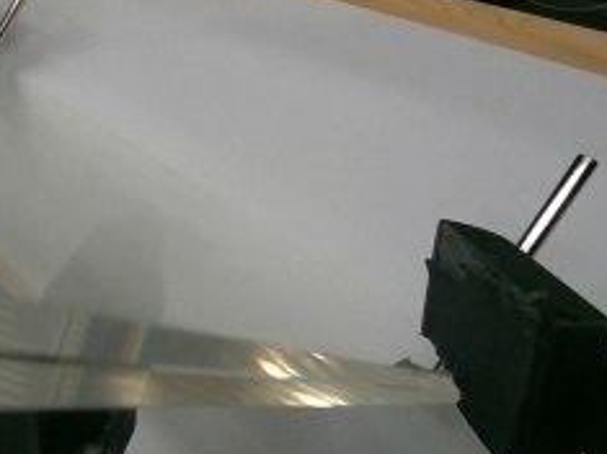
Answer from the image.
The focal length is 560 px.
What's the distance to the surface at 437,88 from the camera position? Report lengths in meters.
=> Estimated at 0.291 m.
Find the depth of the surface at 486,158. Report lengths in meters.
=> It's roughly 0.250 m from the lens.
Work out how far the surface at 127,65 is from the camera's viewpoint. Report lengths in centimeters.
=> I'd estimate 32.5 cm.
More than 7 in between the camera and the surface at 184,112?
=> Yes.
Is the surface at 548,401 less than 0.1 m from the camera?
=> Yes.
